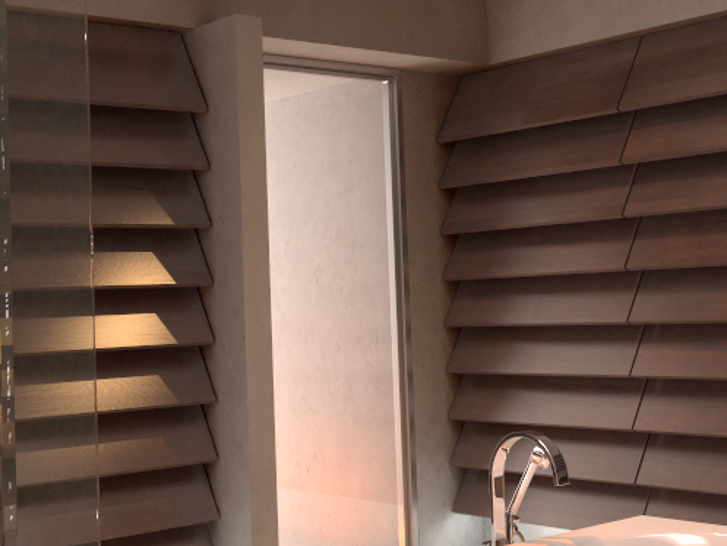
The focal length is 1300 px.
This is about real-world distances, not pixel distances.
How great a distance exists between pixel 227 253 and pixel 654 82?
160cm

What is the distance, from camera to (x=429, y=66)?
17.1ft

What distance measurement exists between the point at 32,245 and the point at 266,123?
3949mm

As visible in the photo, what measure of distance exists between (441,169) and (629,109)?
3.43 feet

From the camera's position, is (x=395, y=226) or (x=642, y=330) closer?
(x=642, y=330)

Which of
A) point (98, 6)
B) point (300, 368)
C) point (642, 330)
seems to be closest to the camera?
point (98, 6)

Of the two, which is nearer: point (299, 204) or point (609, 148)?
point (609, 148)

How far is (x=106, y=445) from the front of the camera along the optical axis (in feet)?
13.4

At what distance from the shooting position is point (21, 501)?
0.95 m

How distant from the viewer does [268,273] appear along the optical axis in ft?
13.8

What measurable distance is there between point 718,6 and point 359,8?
1.32 metres

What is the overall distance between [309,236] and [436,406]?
91cm

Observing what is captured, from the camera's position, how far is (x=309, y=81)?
4993mm

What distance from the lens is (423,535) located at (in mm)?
5219

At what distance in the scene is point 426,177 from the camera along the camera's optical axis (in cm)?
530

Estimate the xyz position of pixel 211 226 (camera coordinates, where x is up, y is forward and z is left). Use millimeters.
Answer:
(155, 4293, 495)

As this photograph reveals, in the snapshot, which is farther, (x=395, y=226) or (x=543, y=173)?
(x=395, y=226)

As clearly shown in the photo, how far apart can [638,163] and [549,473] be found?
1.21m

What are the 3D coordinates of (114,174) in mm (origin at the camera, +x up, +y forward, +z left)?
(313, 4177, 786)

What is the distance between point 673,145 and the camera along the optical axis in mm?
4390

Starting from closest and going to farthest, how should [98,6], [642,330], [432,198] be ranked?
1. [98,6]
2. [642,330]
3. [432,198]

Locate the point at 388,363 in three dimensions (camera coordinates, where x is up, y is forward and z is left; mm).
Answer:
(-359, 5178, -101)

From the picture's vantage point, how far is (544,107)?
4.89 m
